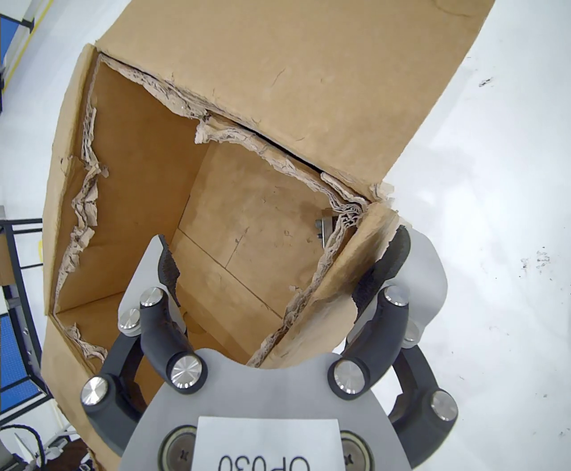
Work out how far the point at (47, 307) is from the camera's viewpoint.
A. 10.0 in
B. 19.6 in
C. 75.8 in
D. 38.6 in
A

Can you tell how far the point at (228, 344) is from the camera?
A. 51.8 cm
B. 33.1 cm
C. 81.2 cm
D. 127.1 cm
B

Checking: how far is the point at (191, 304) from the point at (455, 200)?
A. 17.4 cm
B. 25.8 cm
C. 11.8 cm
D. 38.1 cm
D

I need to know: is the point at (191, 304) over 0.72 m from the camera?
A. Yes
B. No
B

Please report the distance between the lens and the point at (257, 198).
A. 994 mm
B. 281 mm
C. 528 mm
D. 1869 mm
B

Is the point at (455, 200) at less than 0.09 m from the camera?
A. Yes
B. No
B

